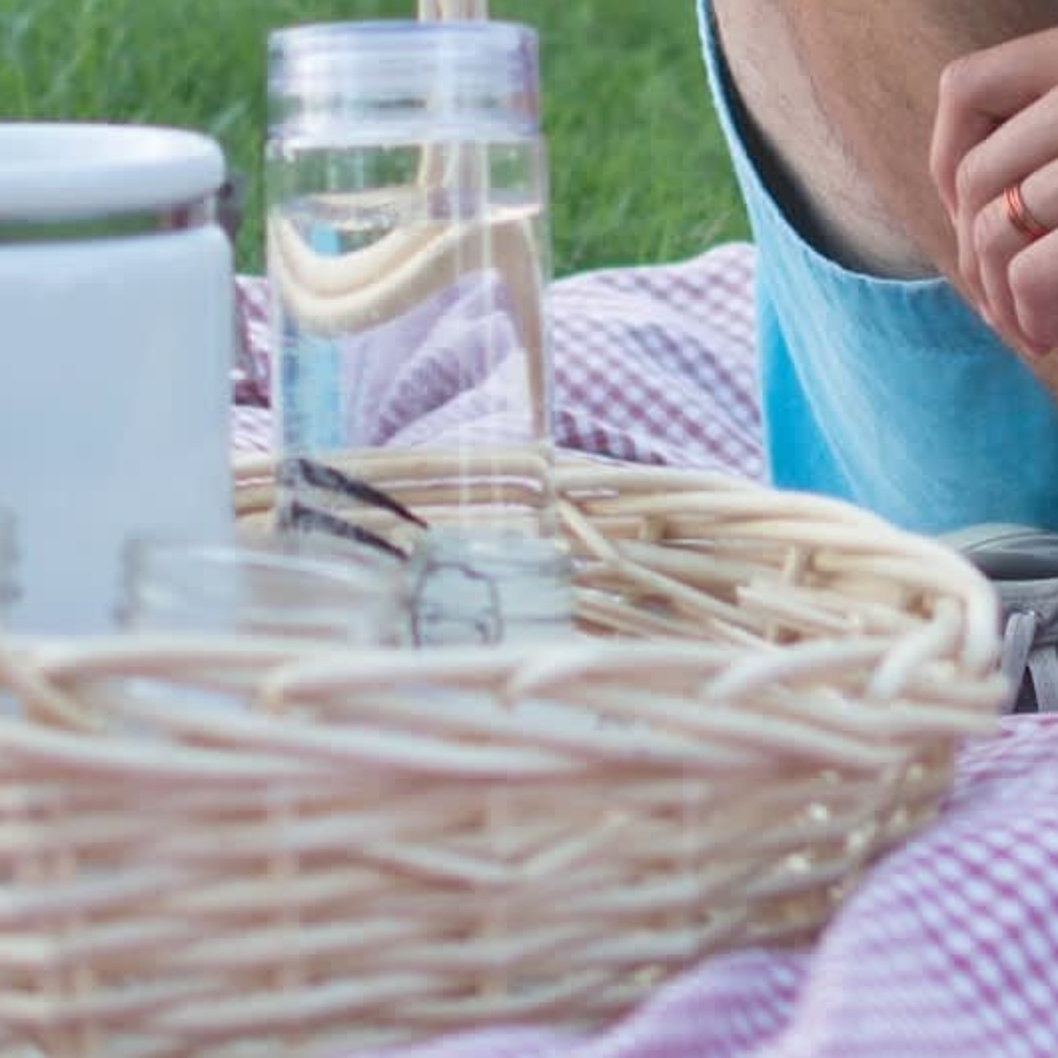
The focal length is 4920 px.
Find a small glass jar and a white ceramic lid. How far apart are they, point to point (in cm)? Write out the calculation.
Small glass jar: at (262, 593), depth ≈ 132.0 cm
White ceramic lid: at (2, 168), depth ≈ 132.9 cm
Gap across the image ≈ 13.4 cm
Depth gap = 132.9 - 132.0 = 0.9 cm
Distance = √(gap across the image² + depth gap²) = √(13.4² + 0.9²) = 13.4 cm
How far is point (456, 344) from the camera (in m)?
1.488
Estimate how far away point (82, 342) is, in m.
1.316
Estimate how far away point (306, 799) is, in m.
1.249
